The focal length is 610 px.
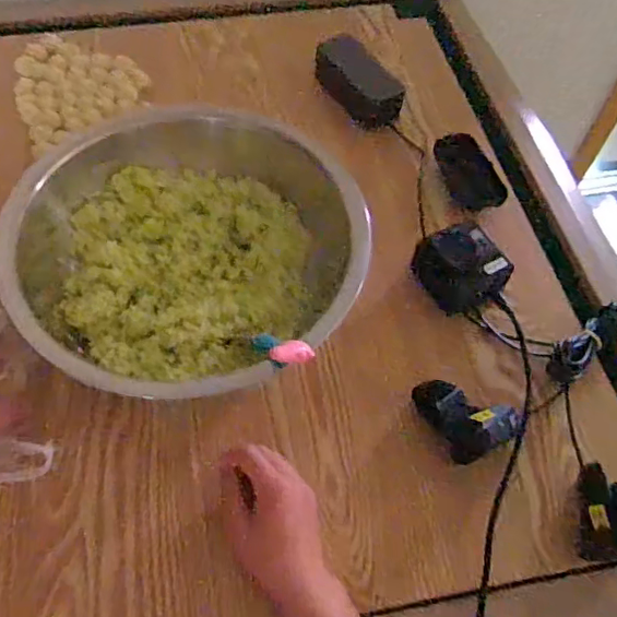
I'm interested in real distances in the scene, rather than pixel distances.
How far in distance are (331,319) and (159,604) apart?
271 mm

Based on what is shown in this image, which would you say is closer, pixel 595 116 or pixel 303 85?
pixel 303 85

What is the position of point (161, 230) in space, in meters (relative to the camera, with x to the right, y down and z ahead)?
(-0.157, -0.083, 0.650)

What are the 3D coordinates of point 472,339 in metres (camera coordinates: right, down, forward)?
(0.166, 0.031, 0.630)

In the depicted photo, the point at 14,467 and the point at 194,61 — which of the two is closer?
the point at 14,467

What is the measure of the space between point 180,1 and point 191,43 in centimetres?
29.9

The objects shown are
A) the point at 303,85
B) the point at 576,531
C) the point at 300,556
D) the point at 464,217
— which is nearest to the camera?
the point at 300,556

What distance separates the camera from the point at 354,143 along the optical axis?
2.522ft

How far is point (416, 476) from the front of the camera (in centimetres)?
55.1

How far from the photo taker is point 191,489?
538mm

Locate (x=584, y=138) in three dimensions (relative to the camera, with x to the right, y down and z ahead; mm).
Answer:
(710, -439, 1598)

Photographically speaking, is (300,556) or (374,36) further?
(374,36)

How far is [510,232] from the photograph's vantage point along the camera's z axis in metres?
0.72

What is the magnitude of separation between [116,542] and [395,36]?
2.575 feet

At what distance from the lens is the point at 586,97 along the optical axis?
1.54m

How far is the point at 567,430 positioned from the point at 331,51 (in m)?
0.54

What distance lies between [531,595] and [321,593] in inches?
7.44

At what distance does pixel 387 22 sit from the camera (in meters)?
0.94

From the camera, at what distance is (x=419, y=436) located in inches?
22.45

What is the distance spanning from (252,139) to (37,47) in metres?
0.38

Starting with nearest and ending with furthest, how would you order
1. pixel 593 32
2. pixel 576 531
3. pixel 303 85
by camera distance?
pixel 576 531 → pixel 303 85 → pixel 593 32

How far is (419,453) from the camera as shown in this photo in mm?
562

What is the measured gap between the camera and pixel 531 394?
598mm
